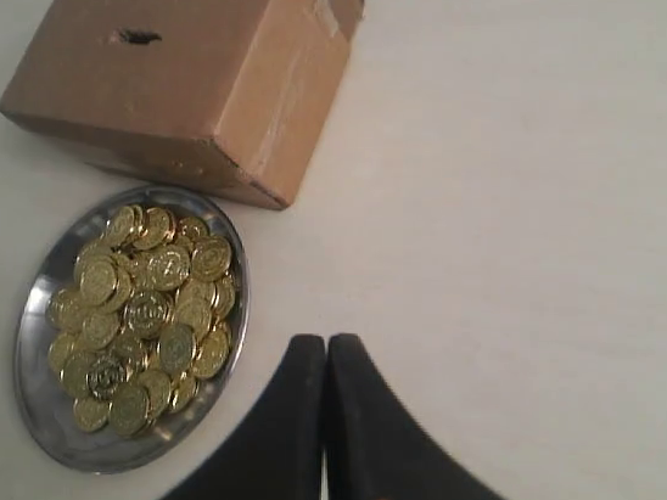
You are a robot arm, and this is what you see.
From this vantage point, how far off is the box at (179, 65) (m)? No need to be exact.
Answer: Around 0.36 metres
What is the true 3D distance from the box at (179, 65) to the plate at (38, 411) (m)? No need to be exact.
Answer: Around 0.27 metres
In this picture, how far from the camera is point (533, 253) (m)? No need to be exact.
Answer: Around 0.35 metres
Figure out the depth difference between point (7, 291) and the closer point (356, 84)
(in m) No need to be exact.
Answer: Around 0.07 metres
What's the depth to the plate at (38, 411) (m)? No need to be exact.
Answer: Around 0.44 metres
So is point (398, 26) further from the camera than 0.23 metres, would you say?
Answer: Yep
